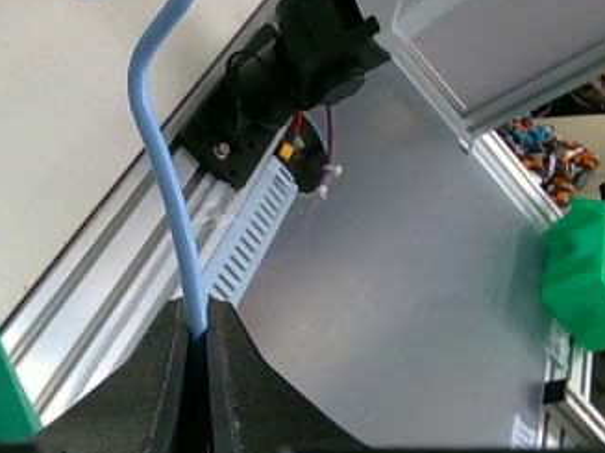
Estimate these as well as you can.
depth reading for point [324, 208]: 0.684m
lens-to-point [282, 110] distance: 0.619m
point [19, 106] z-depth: 0.481m
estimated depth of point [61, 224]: 0.472m
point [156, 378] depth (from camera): 0.097m
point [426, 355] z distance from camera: 0.712m
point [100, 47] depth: 0.556m
